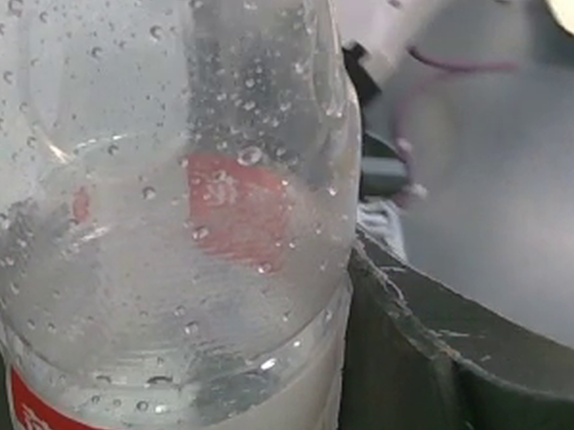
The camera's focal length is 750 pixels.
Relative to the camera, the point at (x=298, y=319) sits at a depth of 11.1 cm.
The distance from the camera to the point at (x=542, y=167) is 68.0 cm.
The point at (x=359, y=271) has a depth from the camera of 11.7 cm.
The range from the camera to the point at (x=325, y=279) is 11.5 cm.
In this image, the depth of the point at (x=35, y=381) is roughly 10.3 cm.
